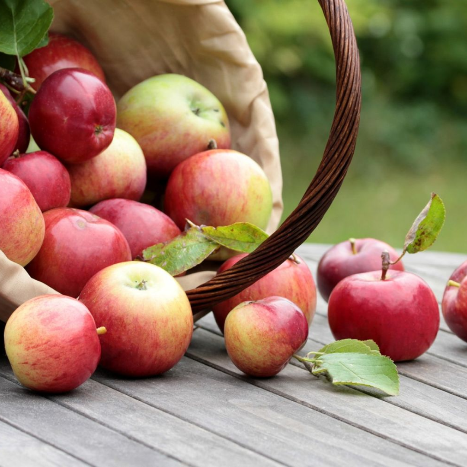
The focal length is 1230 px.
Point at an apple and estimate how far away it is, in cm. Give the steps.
Position in the image: (139, 318)
Opposite edges: (115, 264), (163, 372)
Size in pixels = √((163 - 115)² + (372 - 264)²) = 118 px
True size ≈ 7.3 cm
Distance from the camera = focal length · true size / size in pixels = 1230 · 7.3 / 118 = 76.1 cm
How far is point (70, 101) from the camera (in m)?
0.85
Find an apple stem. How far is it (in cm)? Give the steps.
Position in the image: (385, 263)
Opposite edges: (383, 280), (386, 250)
Size in pixels = √((386 - 383)² + (280 - 250)²) = 30 px
True size ≈ 2.1 cm
Distance from the camera = focal length · true size / size in pixels = 1230 · 2.1 / 30 = 86.1 cm
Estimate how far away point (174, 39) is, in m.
1.01
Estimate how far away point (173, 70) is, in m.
1.04
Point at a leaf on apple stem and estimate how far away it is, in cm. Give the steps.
Position in the image: (354, 365)
Opposite edges: (294, 356), (398, 375)
Size in pixels = √((398 - 294)² + (375 - 356)²) = 106 px
True size ≈ 6.6 cm
Distance from the camera = focal length · true size / size in pixels = 1230 · 6.6 / 106 = 76.6 cm
